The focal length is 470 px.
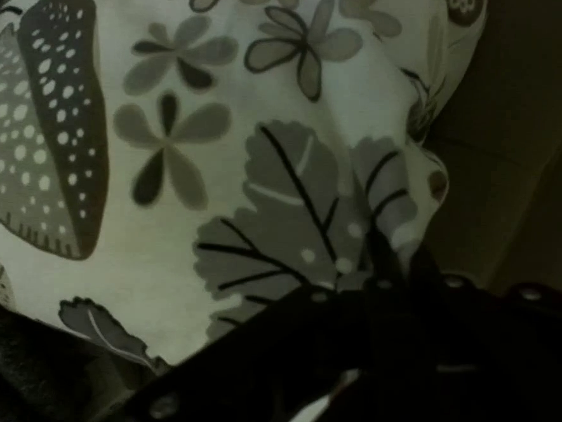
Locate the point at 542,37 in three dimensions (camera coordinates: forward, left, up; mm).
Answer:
(300, -174, 116)

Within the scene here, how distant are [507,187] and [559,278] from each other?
0.342 feet

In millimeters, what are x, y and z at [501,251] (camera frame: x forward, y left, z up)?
(330, -161, -30)

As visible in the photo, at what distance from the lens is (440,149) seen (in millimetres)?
315

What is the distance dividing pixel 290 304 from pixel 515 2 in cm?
29.2

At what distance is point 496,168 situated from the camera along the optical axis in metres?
0.314

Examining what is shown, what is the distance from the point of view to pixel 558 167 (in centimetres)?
32.9

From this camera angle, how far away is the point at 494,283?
0.348 m

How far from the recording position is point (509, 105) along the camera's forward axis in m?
0.307

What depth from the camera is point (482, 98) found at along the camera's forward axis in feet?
1.011

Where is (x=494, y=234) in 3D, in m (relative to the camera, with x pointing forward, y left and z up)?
(0.325, -0.153, -0.017)

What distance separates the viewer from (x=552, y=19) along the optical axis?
0.977 feet

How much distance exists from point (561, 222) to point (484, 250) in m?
0.071

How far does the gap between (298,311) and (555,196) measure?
301mm

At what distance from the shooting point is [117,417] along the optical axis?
0.271 ft

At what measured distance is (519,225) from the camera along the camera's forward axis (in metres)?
0.338
